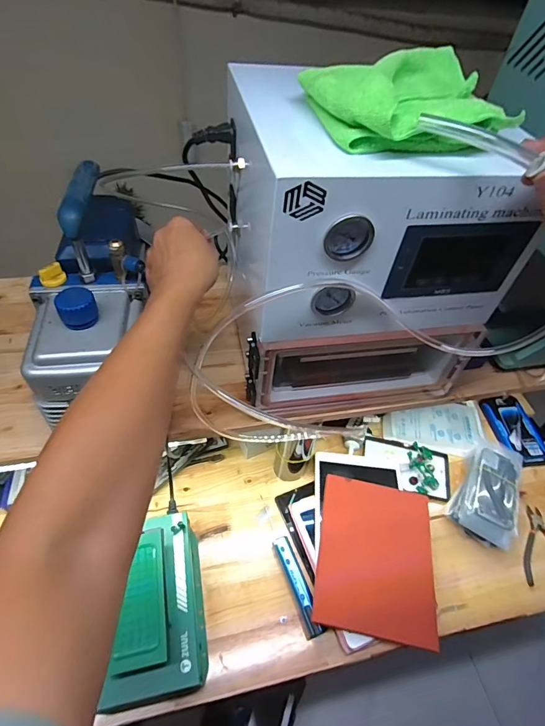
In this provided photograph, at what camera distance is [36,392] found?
0.401 metres

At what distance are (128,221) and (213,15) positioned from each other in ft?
3.572

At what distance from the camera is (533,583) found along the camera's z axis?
702mm

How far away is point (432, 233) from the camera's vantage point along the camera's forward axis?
1.203 feet

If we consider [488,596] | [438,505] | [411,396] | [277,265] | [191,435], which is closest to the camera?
[277,265]

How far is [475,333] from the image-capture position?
492mm

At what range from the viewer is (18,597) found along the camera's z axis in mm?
188

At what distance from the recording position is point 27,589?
0.630 ft

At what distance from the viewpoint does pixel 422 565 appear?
67.9 cm

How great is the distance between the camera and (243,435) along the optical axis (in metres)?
0.547

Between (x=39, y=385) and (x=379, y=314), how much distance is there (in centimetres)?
35.2

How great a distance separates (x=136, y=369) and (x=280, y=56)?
1418 mm

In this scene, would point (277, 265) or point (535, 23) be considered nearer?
point (277, 265)

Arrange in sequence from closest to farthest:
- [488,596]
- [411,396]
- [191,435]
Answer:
[191,435]
[411,396]
[488,596]

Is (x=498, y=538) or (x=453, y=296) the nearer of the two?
(x=453, y=296)

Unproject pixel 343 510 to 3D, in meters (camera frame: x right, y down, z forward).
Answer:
(0.129, 0.269, 0.736)

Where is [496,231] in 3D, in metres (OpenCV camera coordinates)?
(0.209, -0.123, 0.378)

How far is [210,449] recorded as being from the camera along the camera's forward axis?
32.36 inches

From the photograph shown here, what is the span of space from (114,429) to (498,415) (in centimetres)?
89.1

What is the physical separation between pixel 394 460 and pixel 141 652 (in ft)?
1.788

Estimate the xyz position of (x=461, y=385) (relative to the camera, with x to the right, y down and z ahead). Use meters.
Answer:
(0.280, 0.033, 0.601)

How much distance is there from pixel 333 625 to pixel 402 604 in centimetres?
11.6

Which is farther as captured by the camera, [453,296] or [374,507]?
[374,507]
